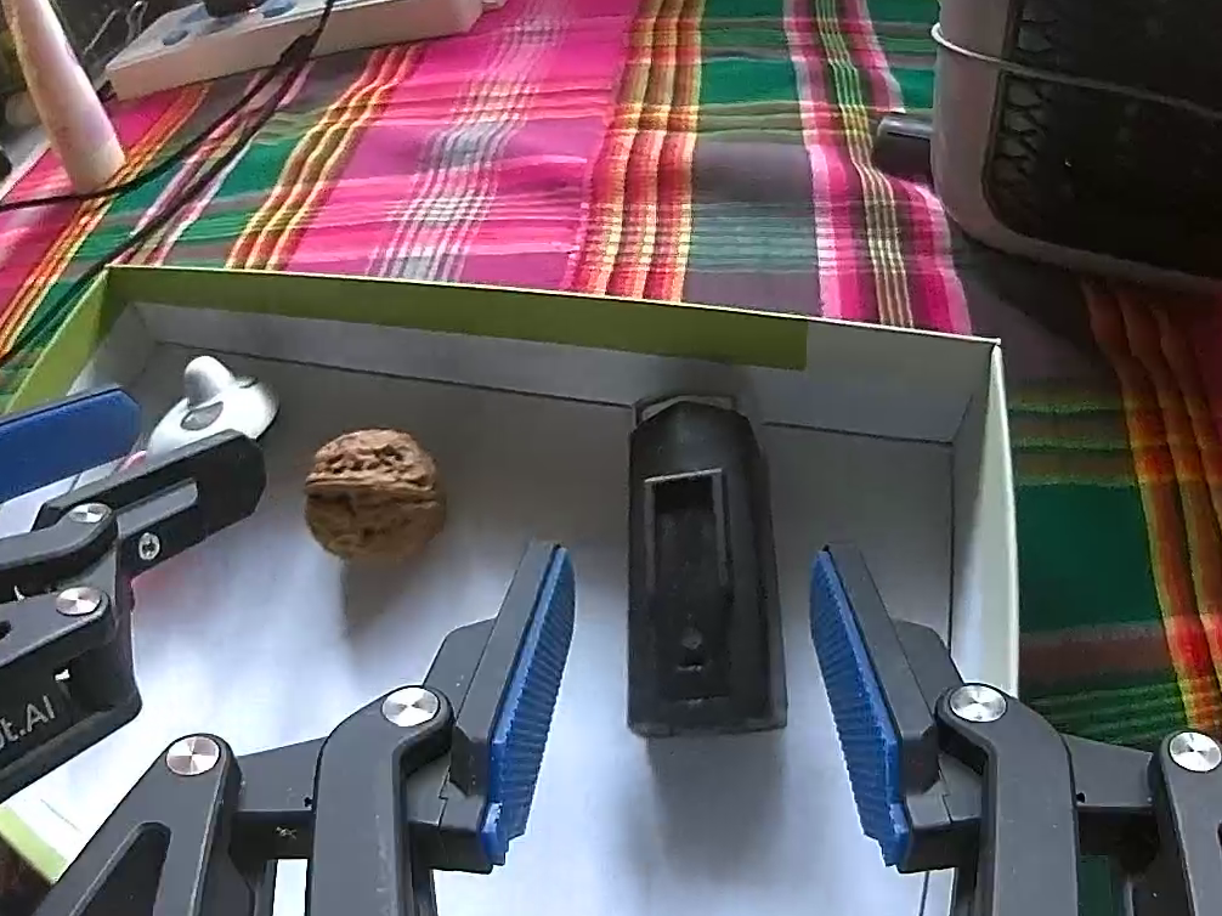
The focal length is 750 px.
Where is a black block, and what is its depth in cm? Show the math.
Pixel: (706, 570)
Opposite edges: (628, 567), (774, 567)
Size in the image = 774 - 628 = 146 px
Physical size ≈ 2.6 cm
Depth = focal length × physical size / size in the image = 750 × 2.6 / 146 = 13.4 cm
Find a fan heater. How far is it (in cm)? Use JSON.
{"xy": [1159, 34], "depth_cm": 12.9}
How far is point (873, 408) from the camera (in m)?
0.15
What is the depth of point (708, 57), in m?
0.28
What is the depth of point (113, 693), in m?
0.07
